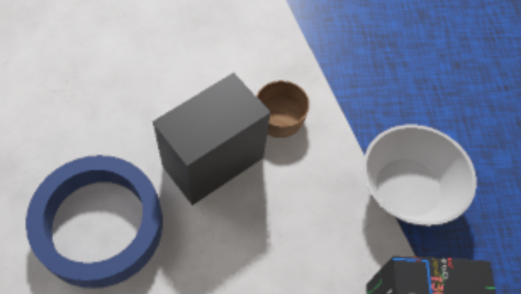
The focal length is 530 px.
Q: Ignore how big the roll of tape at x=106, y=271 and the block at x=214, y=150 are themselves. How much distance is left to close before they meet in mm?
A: 19
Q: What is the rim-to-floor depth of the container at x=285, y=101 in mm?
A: 20
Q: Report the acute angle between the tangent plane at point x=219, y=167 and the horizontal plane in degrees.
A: 90
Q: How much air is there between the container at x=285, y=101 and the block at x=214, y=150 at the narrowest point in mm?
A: 13
